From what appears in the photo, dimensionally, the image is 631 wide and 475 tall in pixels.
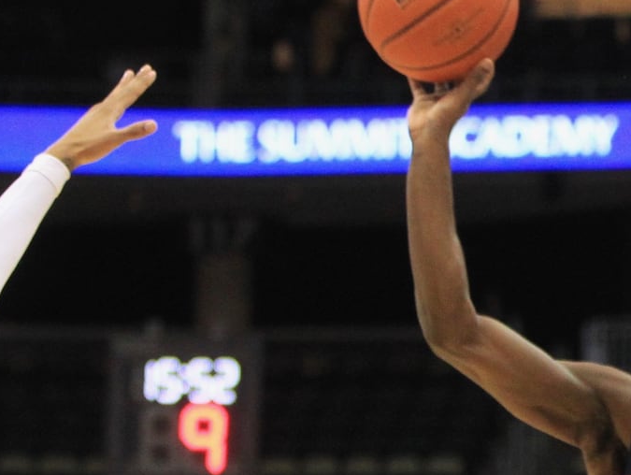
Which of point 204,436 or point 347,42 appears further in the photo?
point 347,42

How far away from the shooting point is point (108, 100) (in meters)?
8.46

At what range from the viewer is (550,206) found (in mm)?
39662

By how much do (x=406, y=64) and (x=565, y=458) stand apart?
27.2m

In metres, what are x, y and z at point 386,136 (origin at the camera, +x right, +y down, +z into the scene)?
(0.66, -0.94, 33.19)

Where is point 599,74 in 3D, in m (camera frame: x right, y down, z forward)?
(2.68, -1.54, 33.73)

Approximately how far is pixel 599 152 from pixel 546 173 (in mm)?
1945

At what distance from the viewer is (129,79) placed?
8.61m

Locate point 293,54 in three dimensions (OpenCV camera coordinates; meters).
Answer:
(-0.22, -1.80, 35.23)

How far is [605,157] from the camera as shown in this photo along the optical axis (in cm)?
3263

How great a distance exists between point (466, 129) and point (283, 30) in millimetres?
4504

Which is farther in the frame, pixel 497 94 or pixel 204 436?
pixel 497 94

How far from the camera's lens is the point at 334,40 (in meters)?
37.0

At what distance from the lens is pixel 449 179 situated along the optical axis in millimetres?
7724

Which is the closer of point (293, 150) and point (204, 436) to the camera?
point (204, 436)

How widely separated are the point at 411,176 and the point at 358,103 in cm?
2583

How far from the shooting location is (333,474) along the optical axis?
35.4 meters

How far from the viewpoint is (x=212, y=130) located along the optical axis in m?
33.7

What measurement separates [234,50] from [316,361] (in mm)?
3924

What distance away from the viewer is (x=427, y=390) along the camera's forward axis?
1466 inches

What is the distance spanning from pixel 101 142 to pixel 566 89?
82.3 feet
